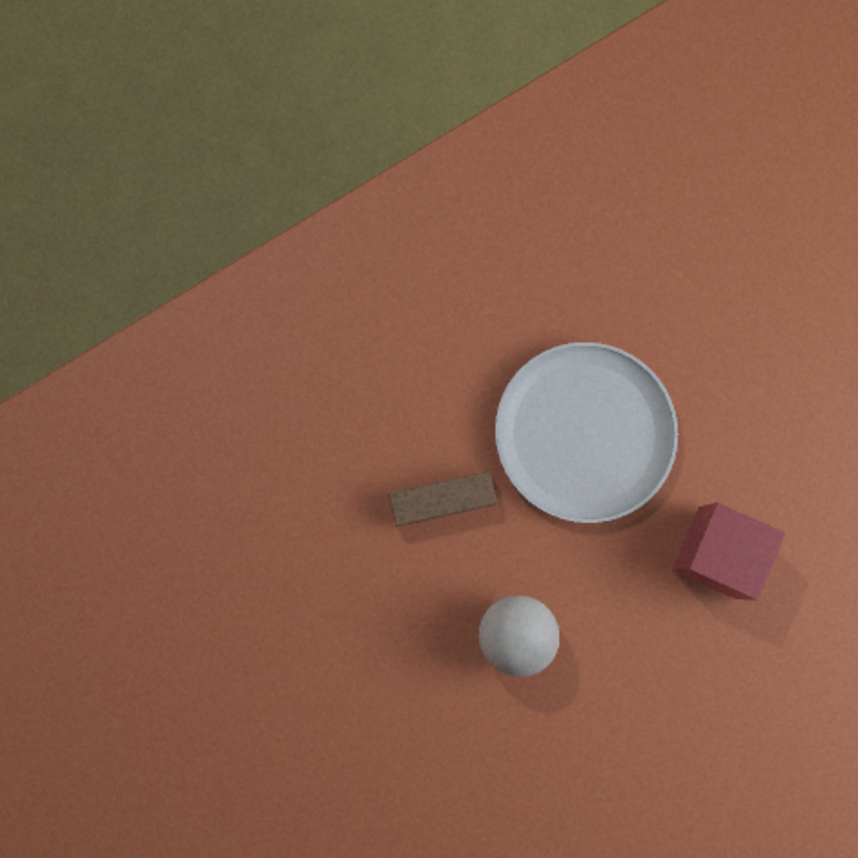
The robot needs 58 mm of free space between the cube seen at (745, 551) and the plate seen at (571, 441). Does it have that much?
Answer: no
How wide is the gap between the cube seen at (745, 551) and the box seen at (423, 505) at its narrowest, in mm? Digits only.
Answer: 138
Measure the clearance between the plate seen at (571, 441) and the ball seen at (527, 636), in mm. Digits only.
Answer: 63
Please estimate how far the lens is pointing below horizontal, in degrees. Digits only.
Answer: 82
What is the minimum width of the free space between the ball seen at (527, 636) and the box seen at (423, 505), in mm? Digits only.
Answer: 67
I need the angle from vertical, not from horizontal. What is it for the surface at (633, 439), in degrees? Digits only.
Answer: 90
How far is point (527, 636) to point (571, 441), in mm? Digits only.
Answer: 156
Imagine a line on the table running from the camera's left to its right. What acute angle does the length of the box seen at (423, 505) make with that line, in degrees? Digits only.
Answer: 13
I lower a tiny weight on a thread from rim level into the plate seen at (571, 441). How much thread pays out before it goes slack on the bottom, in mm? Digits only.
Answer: 10
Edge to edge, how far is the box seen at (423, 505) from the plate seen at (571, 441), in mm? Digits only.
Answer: 11
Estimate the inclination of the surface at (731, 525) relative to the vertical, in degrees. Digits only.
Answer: 90
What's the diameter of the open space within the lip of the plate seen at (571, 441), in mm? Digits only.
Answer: 129
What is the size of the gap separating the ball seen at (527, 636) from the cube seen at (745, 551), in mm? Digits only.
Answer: 97
